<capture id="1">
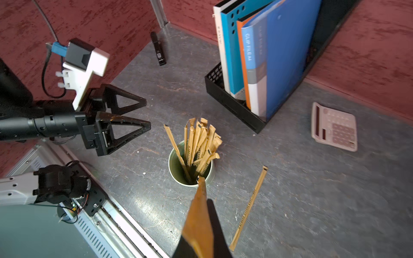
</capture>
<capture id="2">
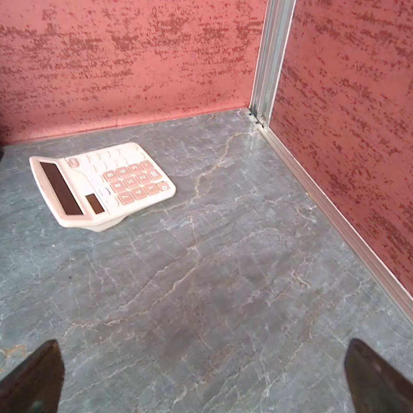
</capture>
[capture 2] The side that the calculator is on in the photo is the left.
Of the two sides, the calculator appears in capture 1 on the right.
